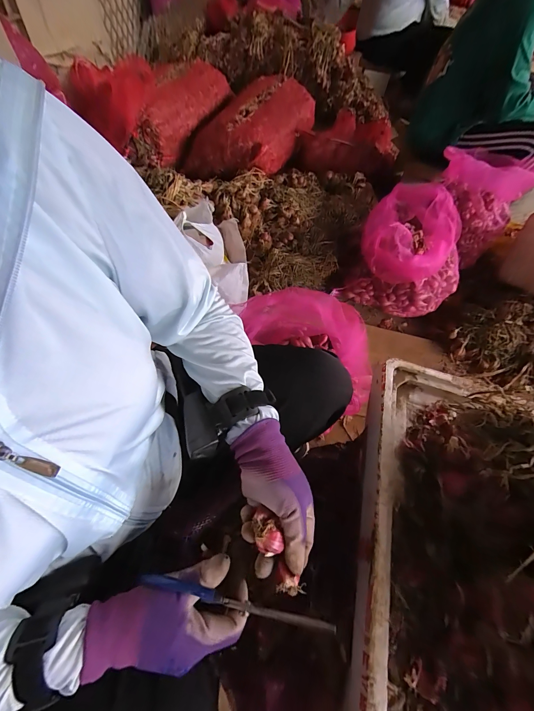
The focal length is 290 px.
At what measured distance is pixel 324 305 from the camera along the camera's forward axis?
69.9 cm

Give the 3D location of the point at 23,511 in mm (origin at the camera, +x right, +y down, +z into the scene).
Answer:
(-155, 100, 182)

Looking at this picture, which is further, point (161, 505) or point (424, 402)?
point (424, 402)

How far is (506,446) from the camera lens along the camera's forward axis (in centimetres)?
34.5

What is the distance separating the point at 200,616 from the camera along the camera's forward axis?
272 mm

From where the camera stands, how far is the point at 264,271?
3.407ft

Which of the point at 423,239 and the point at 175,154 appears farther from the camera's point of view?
the point at 175,154

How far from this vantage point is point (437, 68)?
3.629 feet

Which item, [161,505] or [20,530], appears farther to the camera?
[161,505]

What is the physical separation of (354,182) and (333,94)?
664 mm

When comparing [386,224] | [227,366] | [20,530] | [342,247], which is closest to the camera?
[20,530]

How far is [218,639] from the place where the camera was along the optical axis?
262 mm

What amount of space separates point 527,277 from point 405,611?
4.117 ft

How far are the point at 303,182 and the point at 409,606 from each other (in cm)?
132.5

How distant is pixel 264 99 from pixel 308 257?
82.2 centimetres

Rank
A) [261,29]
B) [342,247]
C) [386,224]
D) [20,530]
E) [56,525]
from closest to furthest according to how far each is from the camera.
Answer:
[20,530]
[56,525]
[386,224]
[342,247]
[261,29]

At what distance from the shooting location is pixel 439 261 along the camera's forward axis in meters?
0.848

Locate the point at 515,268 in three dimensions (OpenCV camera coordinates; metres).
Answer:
(0.954, -0.335, 1.099)

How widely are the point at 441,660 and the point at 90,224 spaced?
54.5cm

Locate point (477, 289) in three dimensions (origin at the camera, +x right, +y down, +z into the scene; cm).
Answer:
(86.0, -27.2, 117.0)

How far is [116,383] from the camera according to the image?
0.226 metres

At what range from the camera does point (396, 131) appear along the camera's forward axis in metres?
1.409

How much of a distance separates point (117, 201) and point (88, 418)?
156 millimetres
